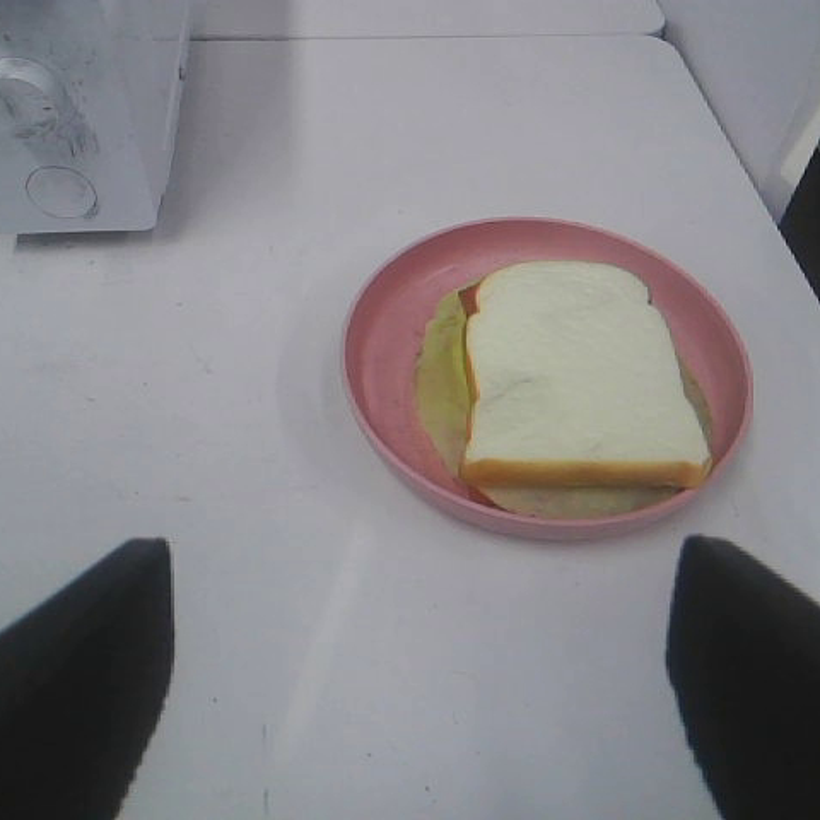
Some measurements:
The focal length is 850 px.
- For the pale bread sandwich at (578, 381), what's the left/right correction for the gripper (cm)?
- 7.6 cm to the right
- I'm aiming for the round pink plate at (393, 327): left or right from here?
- Left
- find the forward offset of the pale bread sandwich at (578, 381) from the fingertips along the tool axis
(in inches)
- About 10.3 in
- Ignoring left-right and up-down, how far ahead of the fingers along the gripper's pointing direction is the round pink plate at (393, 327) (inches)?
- About 13.4 in
